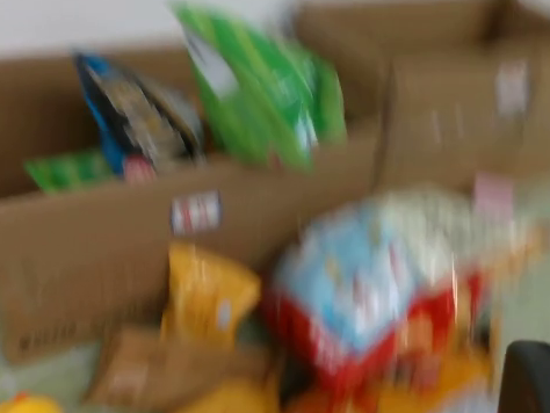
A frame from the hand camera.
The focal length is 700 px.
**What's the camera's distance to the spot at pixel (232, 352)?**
49 cm

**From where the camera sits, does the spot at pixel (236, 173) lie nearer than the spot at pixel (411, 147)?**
yep

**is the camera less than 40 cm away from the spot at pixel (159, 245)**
nope

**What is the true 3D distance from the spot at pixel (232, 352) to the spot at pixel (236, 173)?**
12 cm

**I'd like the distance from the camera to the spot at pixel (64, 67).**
58 cm

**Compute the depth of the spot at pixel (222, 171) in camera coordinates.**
47 cm

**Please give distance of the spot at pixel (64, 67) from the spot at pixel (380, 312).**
33 cm

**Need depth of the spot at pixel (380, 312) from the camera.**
46 cm

